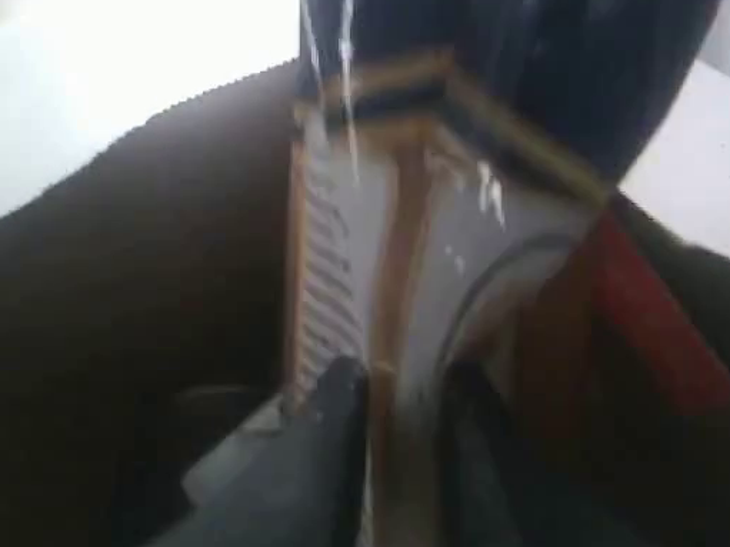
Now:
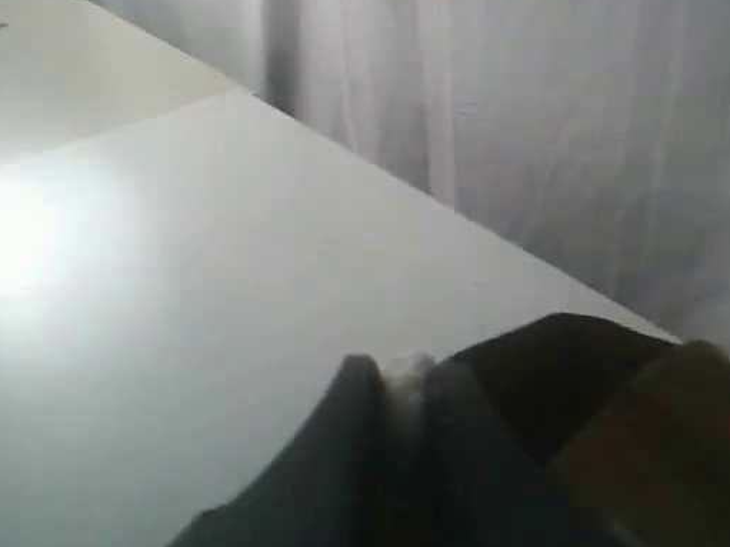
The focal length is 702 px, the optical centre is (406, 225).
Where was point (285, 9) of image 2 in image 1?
out of view
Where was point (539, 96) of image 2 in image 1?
out of view
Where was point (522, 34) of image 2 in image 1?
out of view
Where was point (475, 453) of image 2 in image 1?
on the gripper
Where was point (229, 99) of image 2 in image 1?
out of view
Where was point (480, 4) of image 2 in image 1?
out of view
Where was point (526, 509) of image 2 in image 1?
on the gripper
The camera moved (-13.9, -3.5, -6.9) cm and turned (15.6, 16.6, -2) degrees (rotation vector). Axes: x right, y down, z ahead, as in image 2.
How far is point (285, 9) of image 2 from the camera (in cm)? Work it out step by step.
Same point in image 1: out of view, so can't triangulate
Depth ≈ 119.9 cm
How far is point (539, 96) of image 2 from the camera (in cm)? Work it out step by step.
Same point in image 1: out of view, so can't triangulate
Depth ≈ 78.5 cm
